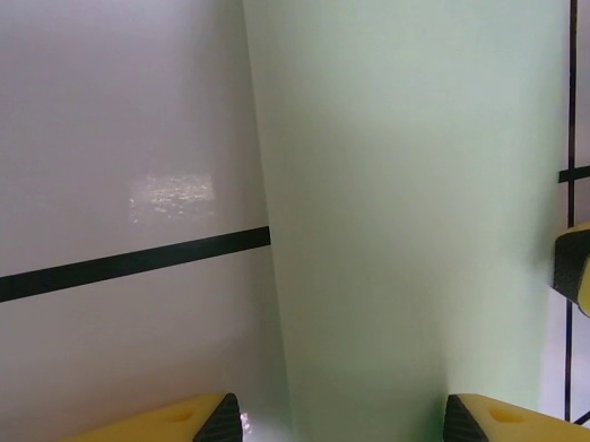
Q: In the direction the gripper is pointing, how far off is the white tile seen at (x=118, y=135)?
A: 0.008 metres
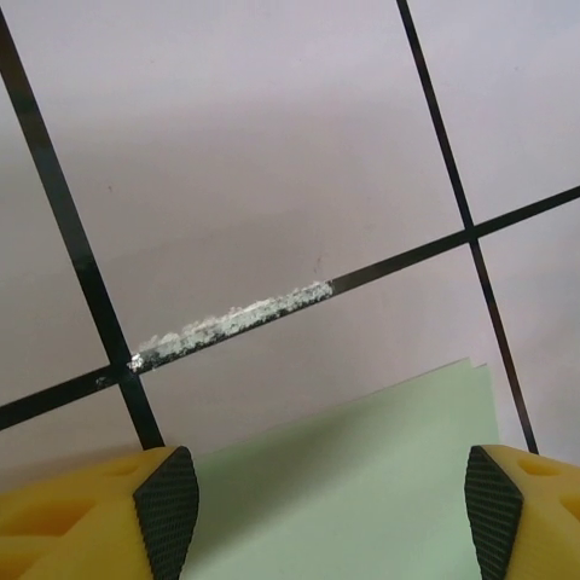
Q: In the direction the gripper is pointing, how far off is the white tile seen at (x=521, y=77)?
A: 0.102 metres
